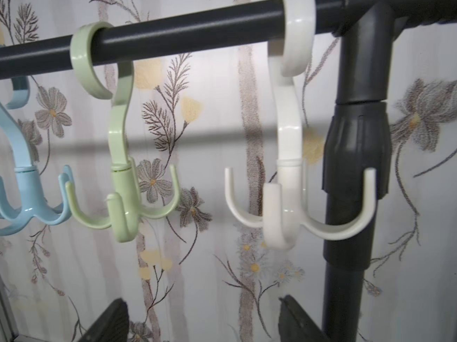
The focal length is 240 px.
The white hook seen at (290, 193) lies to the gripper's right.
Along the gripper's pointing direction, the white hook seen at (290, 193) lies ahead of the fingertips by 59 mm.
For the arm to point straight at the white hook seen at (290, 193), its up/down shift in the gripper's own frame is 19 mm up.
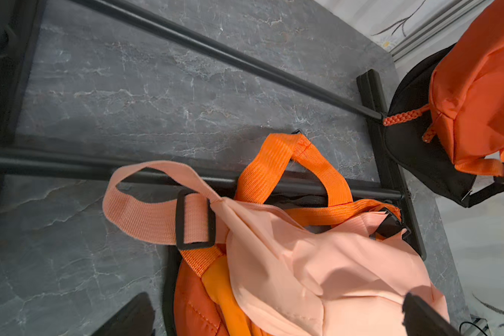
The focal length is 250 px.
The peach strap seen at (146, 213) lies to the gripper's left.
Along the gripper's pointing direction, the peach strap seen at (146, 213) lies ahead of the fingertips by 95 mm.
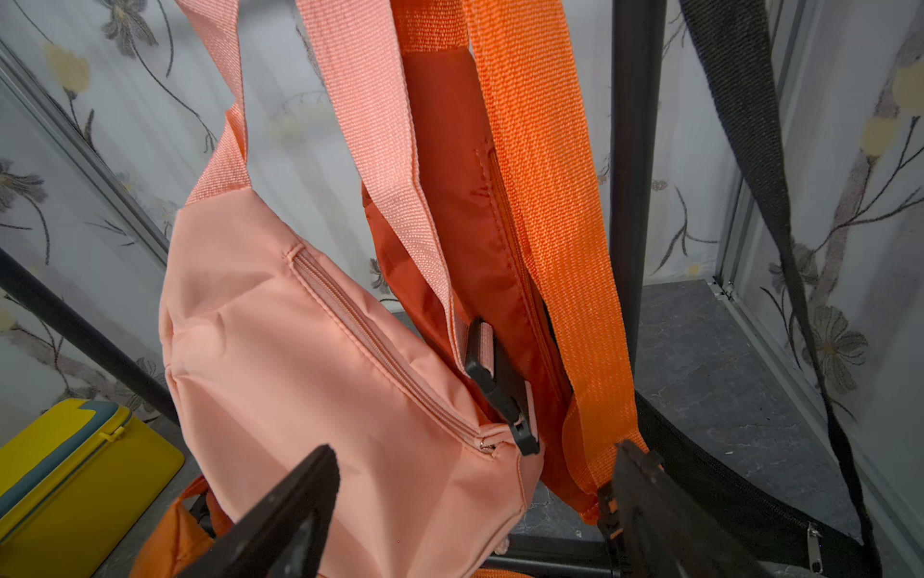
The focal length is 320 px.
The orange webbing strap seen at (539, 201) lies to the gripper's right.
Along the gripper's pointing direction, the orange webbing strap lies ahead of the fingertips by 58 mm.
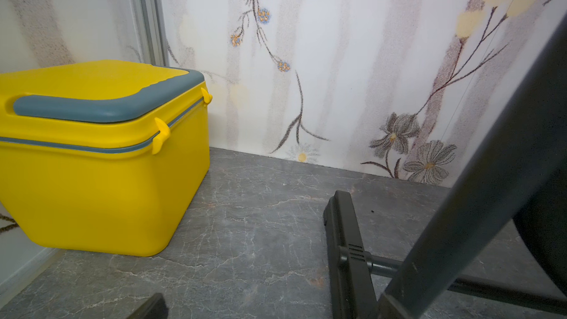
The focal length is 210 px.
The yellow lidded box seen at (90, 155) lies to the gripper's left.
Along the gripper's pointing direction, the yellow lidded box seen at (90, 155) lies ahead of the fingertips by 87 mm.
